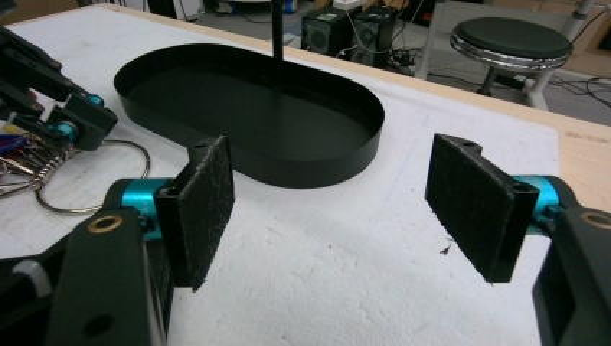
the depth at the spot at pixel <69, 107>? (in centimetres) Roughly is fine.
About 25 centimetres.
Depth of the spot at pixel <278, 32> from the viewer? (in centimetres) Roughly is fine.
About 33 centimetres.
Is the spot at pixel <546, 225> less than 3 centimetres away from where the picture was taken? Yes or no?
No.
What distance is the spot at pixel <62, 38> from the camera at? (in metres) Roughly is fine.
About 0.49 metres.
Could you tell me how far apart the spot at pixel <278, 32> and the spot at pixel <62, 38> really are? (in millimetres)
About 394 millimetres.
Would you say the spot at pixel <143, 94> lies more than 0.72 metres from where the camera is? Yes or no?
No.
